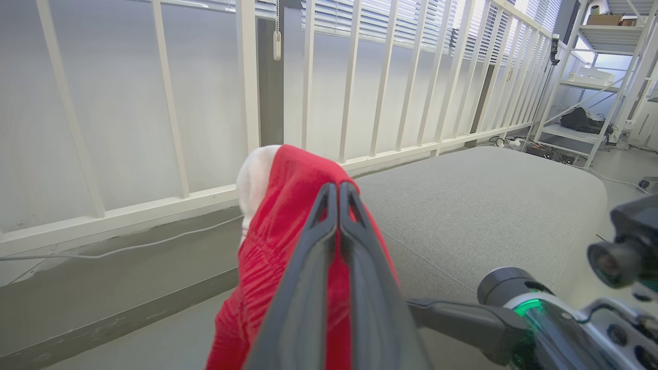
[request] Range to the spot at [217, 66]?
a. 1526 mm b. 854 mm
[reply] b.
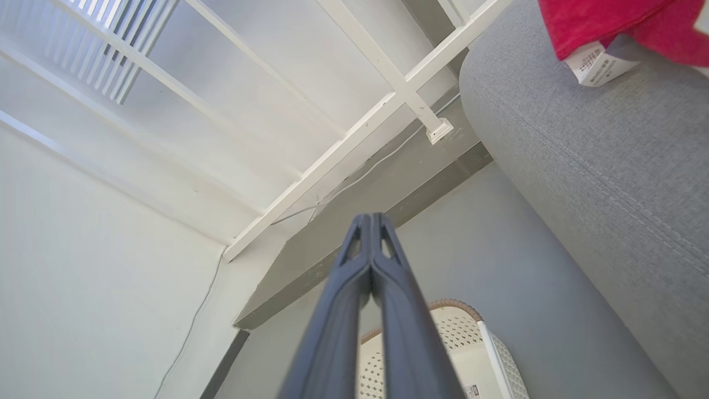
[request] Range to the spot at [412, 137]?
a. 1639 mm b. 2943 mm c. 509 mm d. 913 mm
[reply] d.
